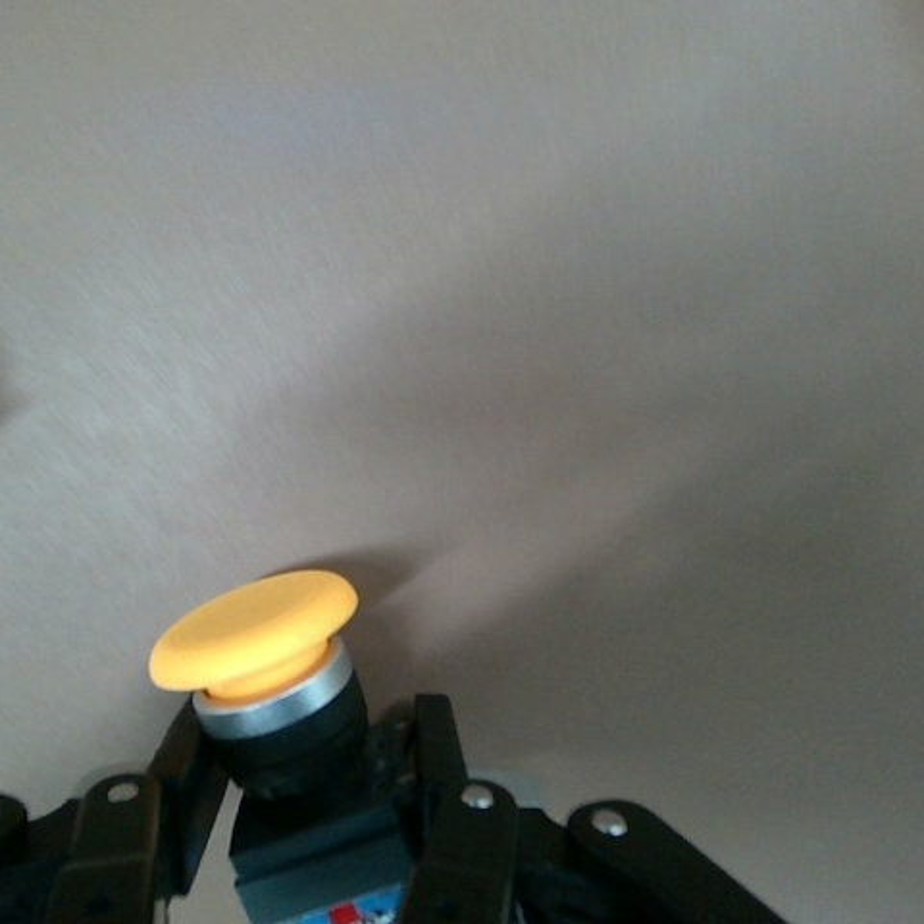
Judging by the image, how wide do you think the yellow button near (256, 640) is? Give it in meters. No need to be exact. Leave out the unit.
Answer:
0.04
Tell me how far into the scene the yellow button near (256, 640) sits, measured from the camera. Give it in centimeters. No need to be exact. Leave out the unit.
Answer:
13
